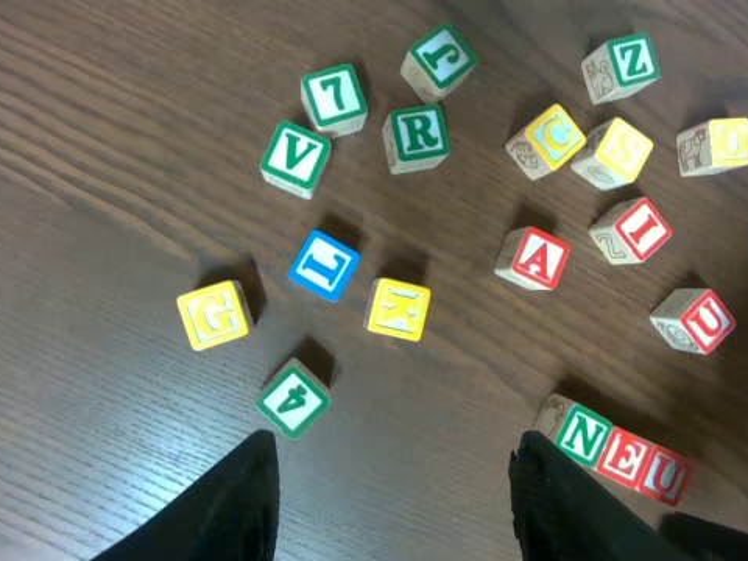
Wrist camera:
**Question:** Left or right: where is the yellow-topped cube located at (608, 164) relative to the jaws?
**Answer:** right

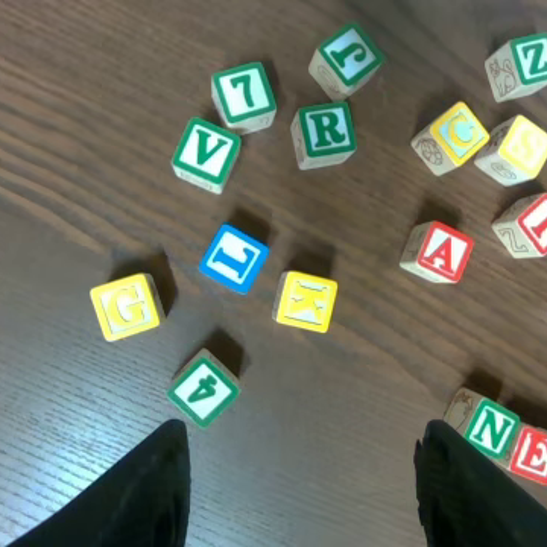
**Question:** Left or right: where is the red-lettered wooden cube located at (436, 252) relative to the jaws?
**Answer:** right

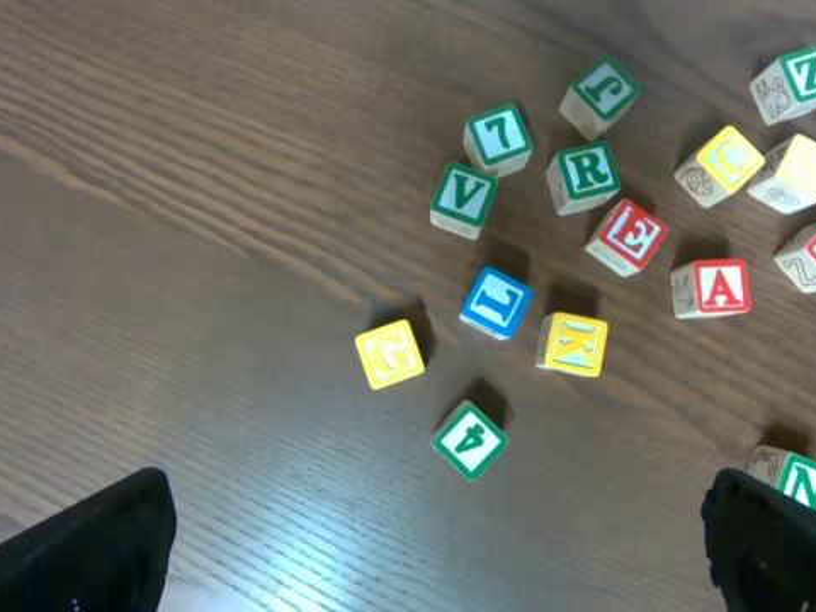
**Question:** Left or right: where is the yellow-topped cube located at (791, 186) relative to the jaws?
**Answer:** right

